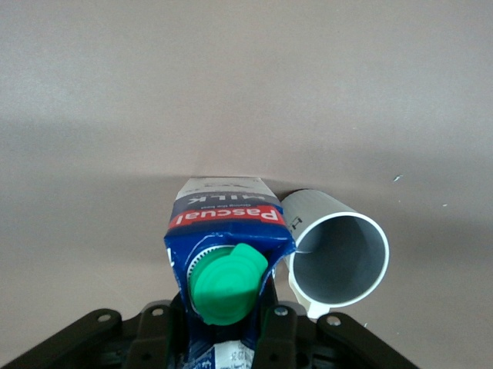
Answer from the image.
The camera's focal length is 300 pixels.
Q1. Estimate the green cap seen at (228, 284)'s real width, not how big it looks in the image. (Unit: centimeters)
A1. About 2.9 centimeters.

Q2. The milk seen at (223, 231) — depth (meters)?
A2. About 0.130 meters.

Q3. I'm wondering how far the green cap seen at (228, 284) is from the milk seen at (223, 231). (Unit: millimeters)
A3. About 23 millimeters.

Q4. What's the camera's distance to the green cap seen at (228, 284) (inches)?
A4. About 4.8 inches.

